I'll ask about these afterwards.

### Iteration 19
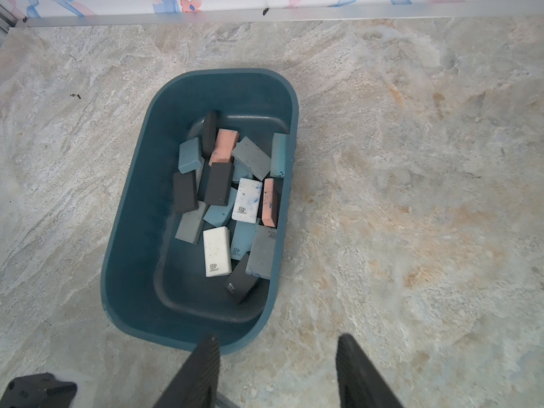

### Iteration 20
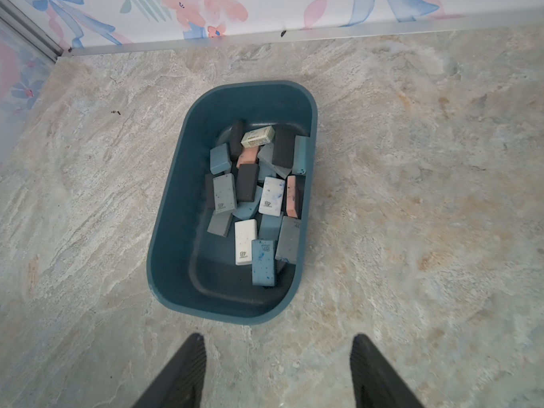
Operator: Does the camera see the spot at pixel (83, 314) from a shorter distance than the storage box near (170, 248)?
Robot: no
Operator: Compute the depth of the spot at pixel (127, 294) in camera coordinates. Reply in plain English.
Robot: Around 13.9 inches.
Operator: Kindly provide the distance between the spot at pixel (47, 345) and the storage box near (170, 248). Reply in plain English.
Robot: 9.0 inches or so.
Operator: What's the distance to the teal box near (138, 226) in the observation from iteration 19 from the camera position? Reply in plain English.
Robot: Roughly 11.0 inches.
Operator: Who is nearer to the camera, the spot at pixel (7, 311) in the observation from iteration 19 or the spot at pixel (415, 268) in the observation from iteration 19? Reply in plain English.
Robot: Should be the spot at pixel (415, 268) in the observation from iteration 19.
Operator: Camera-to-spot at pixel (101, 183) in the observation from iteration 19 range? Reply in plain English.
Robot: Around 14.2 inches.
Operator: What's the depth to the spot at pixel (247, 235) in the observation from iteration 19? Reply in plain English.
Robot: The spot at pixel (247, 235) in the observation from iteration 19 sits about 11.1 inches away.
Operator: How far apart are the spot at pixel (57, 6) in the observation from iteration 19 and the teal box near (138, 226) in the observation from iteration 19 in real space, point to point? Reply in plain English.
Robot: That's roughly 19.1 inches.
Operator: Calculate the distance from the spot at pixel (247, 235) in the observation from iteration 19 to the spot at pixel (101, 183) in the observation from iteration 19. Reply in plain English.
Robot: Estimated: 8.7 inches.
